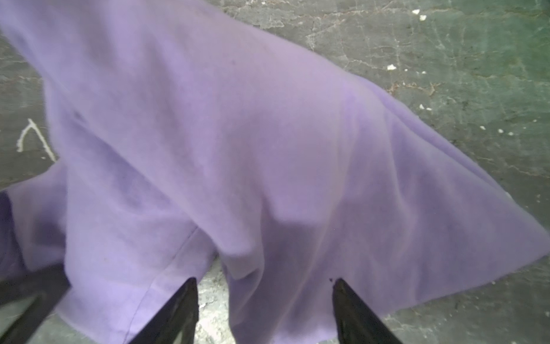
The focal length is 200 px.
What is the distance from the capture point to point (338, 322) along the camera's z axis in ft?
0.299

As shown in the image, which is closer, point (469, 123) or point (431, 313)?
point (431, 313)

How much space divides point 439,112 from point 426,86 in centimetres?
2.2

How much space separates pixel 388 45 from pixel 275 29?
0.093 meters

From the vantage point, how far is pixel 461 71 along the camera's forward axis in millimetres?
165

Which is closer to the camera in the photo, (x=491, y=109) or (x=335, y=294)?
(x=335, y=294)

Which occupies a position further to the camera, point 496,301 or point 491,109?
point 491,109

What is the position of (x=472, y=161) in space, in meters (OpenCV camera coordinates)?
(0.146, -0.007, 0.154)

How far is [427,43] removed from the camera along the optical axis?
0.168 meters

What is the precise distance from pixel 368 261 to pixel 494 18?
21.4 cm

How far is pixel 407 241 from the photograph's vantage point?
13.9 centimetres

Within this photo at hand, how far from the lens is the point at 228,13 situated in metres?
0.166

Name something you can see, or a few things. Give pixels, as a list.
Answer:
- shirt (271, 180)

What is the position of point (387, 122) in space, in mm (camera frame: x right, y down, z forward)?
(80, -33, 146)

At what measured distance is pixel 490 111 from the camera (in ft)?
0.529

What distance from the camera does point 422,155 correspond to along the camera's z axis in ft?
0.469

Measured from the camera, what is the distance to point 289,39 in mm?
164
